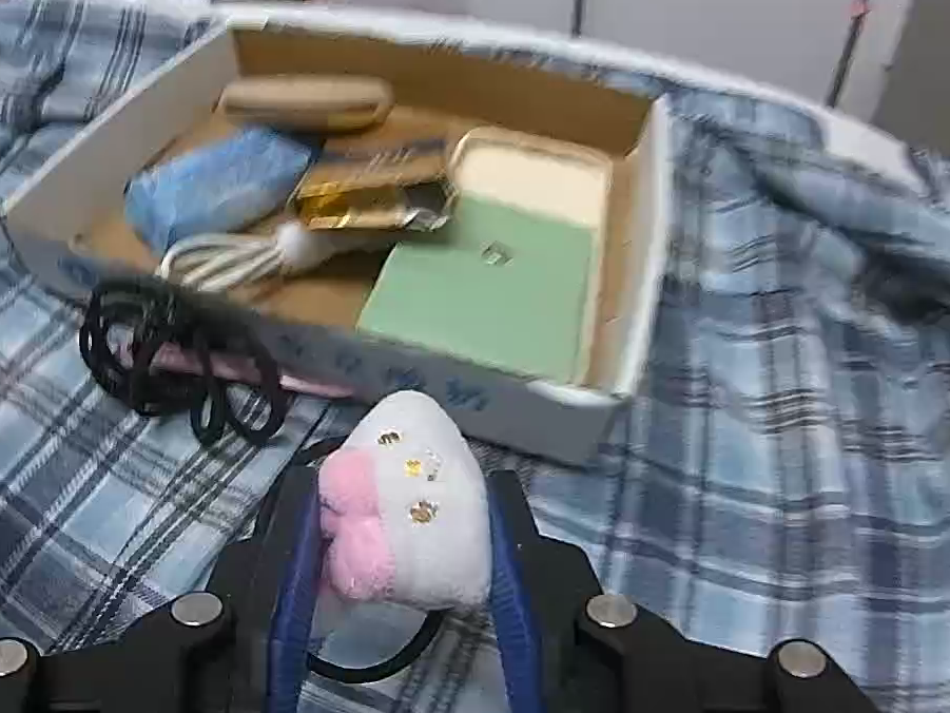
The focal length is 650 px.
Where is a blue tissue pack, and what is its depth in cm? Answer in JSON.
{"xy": [216, 189], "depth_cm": 25.3}
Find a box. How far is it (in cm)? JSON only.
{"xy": [539, 99], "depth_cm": 30.1}
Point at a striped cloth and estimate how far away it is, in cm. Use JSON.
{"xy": [849, 451], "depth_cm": 19.4}
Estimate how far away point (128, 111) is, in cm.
28.1
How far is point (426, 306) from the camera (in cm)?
21.2
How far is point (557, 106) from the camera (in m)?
0.299
